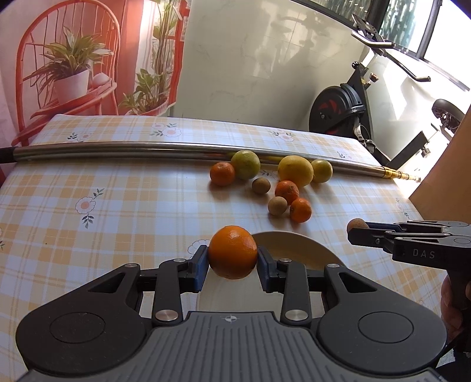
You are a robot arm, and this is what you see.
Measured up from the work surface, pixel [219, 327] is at 0.161 metres.
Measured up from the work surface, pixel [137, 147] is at 0.022 metres.
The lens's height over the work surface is 0.226 metres.
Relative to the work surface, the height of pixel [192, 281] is 0.127 metres.
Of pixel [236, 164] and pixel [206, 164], pixel [236, 164] is higher.
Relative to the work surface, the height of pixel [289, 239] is 0.022 metres.
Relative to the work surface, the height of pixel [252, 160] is 0.038 metres.
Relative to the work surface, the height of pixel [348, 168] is 0.020 metres.
